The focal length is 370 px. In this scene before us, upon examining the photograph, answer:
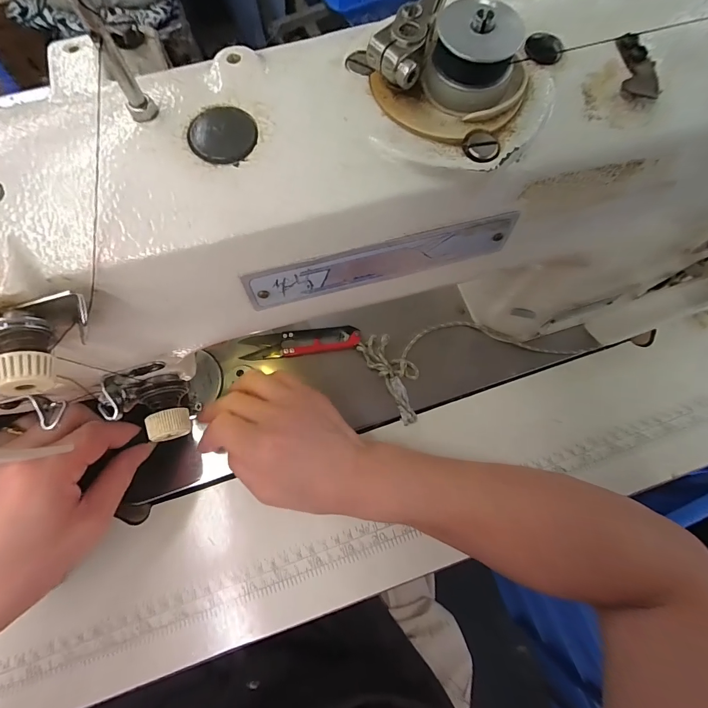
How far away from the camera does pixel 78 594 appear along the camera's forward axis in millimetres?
276

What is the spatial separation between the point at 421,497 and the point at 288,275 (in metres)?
0.19

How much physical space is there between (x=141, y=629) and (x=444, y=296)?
356mm

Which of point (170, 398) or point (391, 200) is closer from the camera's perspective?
point (391, 200)

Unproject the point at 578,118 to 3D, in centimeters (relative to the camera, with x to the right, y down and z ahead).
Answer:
(7.6, -7.9, 12.6)

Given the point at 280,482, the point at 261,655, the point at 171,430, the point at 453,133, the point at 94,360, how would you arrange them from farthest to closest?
the point at 261,655 > the point at 280,482 > the point at 171,430 > the point at 94,360 > the point at 453,133

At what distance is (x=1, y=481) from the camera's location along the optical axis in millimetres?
192

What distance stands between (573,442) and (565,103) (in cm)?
27.2

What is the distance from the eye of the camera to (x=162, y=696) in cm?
36.4

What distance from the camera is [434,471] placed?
27.0 centimetres

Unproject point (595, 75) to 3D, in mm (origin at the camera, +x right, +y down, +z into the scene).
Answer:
(83, -96, 129)

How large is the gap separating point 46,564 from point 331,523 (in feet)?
0.57

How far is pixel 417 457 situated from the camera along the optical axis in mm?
274

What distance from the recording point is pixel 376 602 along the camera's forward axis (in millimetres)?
403

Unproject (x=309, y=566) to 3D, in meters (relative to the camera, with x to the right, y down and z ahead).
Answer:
(-0.034, 0.162, 0.285)

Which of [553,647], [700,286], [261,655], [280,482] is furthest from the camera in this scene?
[553,647]

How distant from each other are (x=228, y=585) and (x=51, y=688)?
134 mm

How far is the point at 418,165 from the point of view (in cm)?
11.9

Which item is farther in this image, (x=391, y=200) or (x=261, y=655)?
(x=261, y=655)

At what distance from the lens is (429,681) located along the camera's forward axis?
38.5 cm

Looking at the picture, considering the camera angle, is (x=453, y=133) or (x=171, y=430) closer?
(x=453, y=133)

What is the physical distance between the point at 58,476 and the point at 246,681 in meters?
0.31

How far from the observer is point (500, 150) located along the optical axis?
11.9 cm
